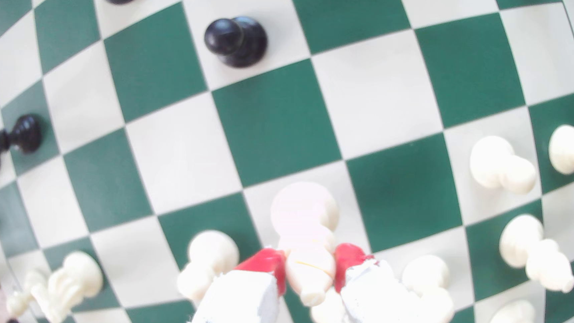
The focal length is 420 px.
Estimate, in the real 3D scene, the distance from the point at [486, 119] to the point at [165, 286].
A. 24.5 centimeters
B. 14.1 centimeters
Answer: B
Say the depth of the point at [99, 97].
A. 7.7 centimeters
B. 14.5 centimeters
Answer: B
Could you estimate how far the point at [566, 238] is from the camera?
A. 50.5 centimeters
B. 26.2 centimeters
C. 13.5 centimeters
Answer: C
